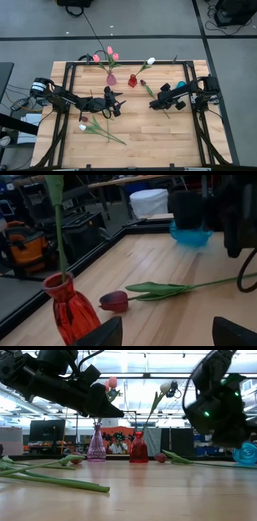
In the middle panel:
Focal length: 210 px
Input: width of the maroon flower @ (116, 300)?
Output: 4.3 cm
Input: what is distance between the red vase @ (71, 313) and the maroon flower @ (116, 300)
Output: 8.9 cm
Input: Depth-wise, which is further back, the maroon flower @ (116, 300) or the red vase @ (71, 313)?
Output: the maroon flower
